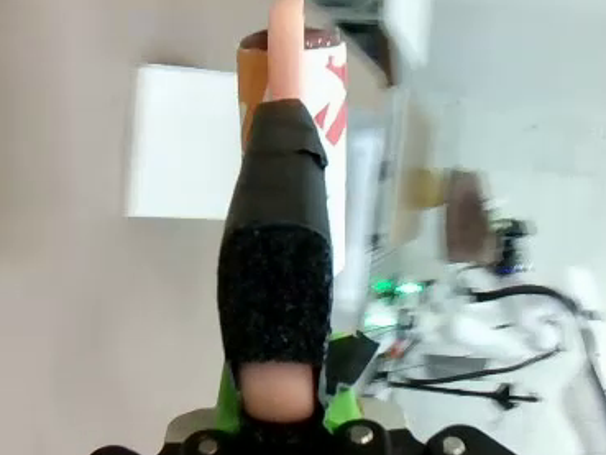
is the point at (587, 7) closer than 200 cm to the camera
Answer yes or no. No.
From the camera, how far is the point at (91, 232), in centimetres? 36.0 cm.
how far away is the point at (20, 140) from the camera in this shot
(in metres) 0.289 m.
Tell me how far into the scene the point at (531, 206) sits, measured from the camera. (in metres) 4.006 m.
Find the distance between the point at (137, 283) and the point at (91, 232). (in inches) 2.8 in.
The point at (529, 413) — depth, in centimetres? 387.7 cm.
